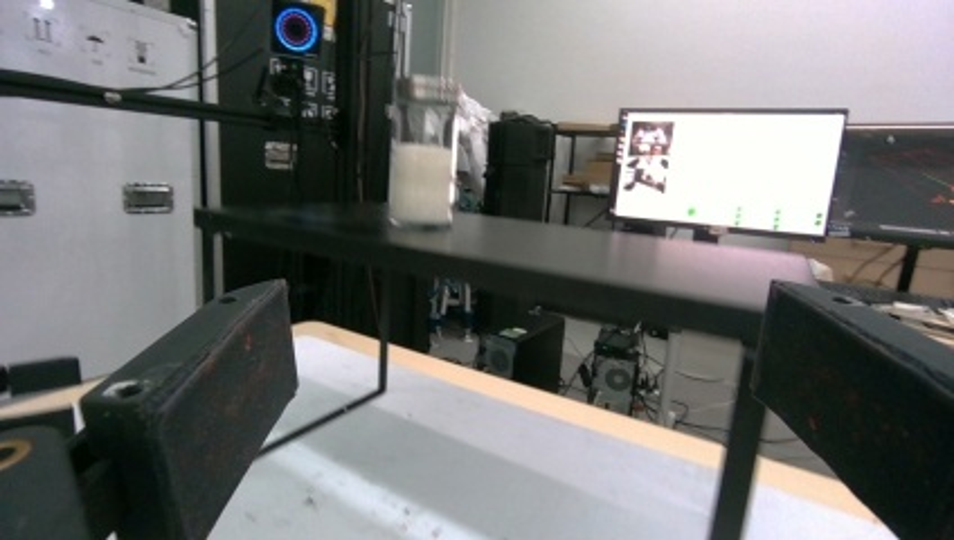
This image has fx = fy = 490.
Query: Depth estimate for the monitor at pixel (721, 169), please. Tell me briefly.
Result: About 142 cm.
Query: I'm about to grab the monitor at pixel (721, 169). How wide is it? Tell me briefly.
Result: Around 34 cm across.
